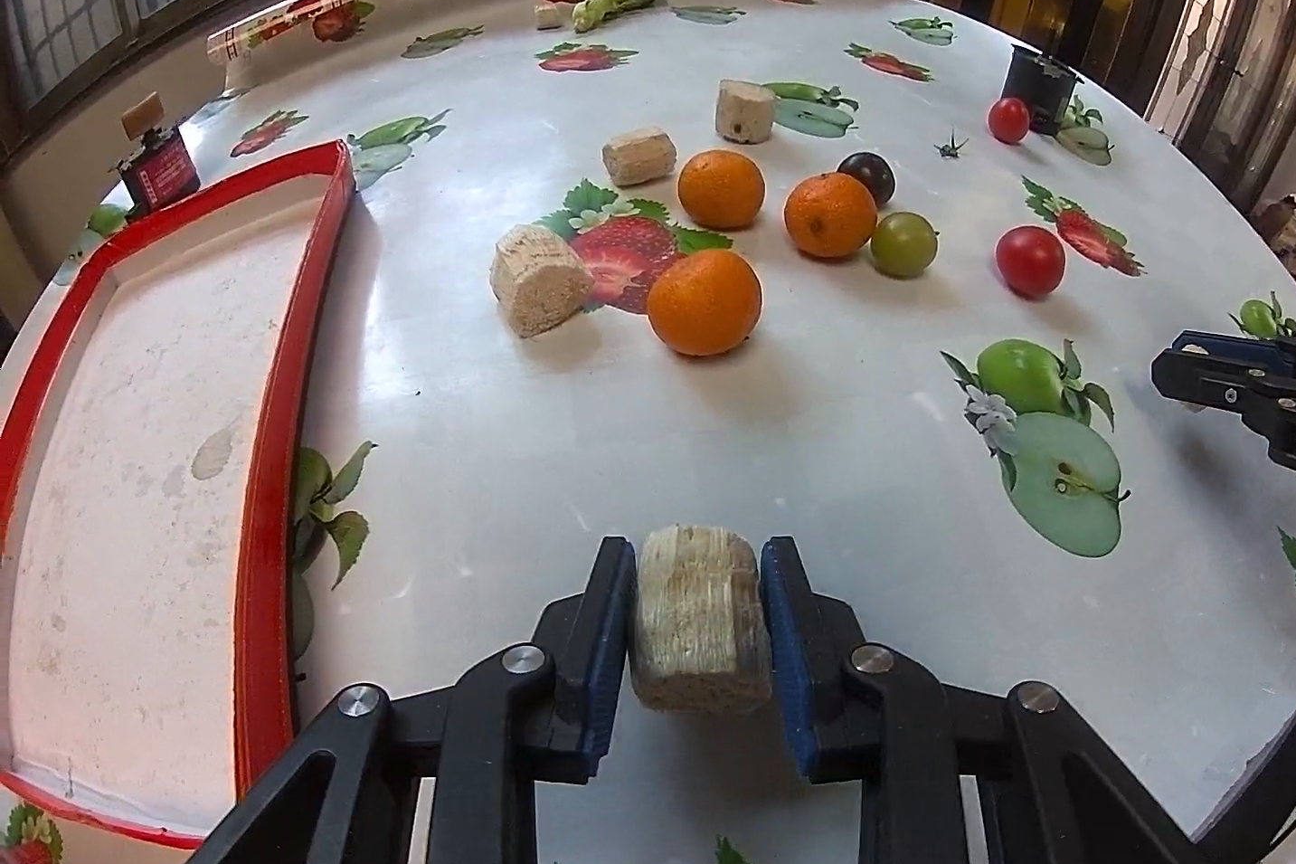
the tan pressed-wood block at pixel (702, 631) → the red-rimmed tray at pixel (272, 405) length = 13.4 cm
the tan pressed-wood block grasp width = 2.5 cm
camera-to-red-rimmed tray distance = 12.8 cm
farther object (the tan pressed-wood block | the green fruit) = The green fruit
